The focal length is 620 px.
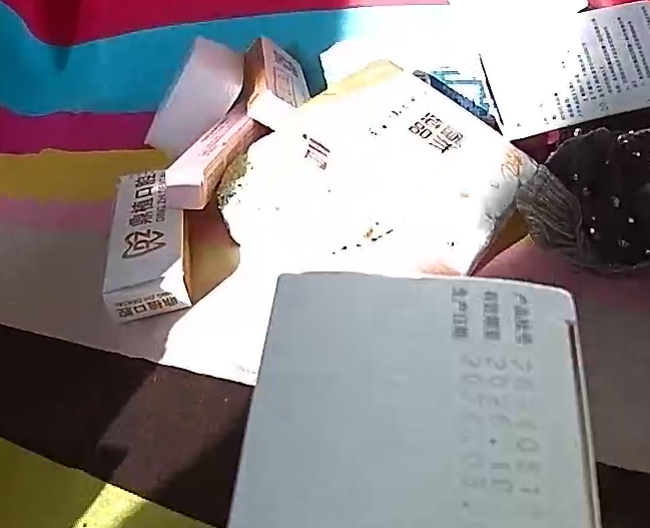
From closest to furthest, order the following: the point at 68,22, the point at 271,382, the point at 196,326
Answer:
the point at 271,382 < the point at 196,326 < the point at 68,22

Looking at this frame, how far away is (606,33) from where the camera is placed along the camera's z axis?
23.2 cm

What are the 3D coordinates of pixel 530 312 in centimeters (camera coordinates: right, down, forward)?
(3.0, 0.7, 8.6)

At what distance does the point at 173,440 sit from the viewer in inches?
7.07

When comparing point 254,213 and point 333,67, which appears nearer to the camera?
point 254,213

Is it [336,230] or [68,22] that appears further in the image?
[68,22]

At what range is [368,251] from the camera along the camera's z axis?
22.7cm

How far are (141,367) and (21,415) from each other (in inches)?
2.01

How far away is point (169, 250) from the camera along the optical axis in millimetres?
234

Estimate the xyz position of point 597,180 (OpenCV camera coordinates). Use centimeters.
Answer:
(9.3, -3.1, 19.9)

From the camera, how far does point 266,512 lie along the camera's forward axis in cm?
7.0

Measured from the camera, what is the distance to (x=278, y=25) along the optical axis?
38.6cm

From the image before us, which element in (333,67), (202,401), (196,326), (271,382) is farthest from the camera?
(333,67)

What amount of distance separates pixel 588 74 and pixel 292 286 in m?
0.197

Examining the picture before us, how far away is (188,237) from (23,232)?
0.111m

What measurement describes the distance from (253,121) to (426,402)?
0.755ft

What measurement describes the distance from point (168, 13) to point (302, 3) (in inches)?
4.40

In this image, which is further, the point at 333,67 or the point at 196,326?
the point at 333,67

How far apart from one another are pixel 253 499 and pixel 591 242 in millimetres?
167

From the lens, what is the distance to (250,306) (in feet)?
0.714

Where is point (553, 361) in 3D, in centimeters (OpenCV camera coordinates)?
(3.1, 1.3, 8.0)

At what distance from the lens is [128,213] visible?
263 mm

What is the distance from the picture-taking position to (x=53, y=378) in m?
0.213
